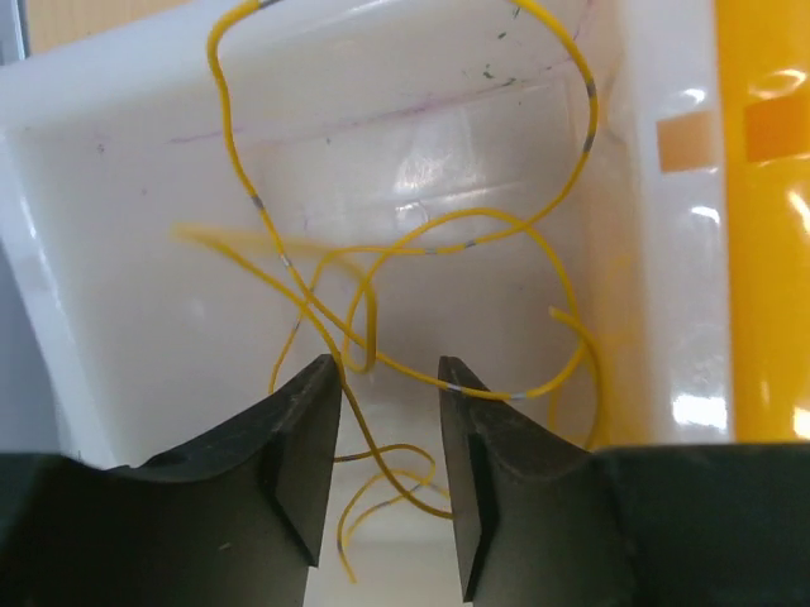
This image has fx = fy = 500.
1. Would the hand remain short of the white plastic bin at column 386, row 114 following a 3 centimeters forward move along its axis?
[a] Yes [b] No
[a]
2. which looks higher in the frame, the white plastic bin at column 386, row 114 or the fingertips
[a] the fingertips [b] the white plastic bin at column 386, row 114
[b]
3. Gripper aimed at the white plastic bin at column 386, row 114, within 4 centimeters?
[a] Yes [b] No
[b]
